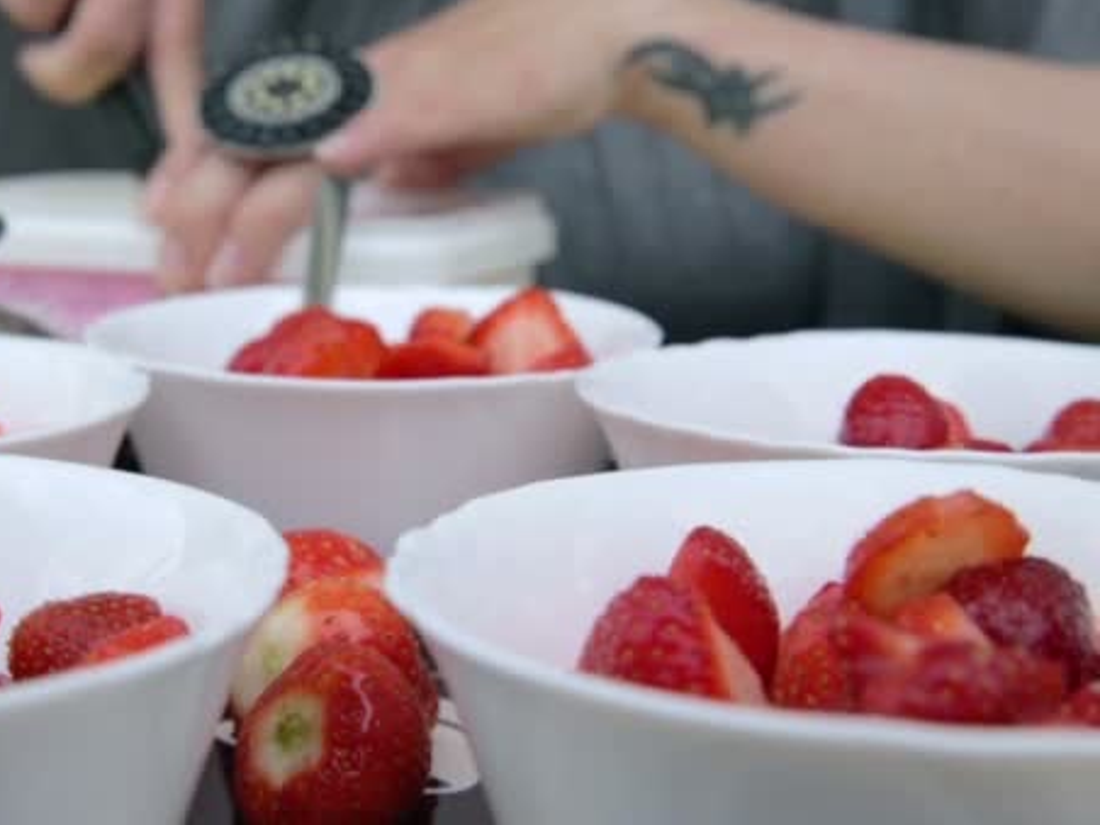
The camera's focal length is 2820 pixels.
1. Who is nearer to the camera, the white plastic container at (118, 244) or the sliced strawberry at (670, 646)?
the sliced strawberry
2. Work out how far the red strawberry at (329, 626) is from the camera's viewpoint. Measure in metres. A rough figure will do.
0.50 m
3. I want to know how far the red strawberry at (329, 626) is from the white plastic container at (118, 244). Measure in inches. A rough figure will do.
13 in
